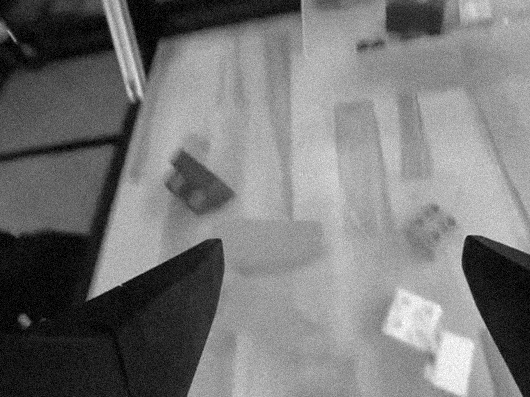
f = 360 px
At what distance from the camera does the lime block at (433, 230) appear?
around 27.1 centimeters
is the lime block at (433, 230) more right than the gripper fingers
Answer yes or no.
yes
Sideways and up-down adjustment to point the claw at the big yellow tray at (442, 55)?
10.1 centimeters right, 6.2 centimeters up
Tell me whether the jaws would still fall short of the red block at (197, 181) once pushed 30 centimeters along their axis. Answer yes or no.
no
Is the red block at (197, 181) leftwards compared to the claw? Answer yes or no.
yes
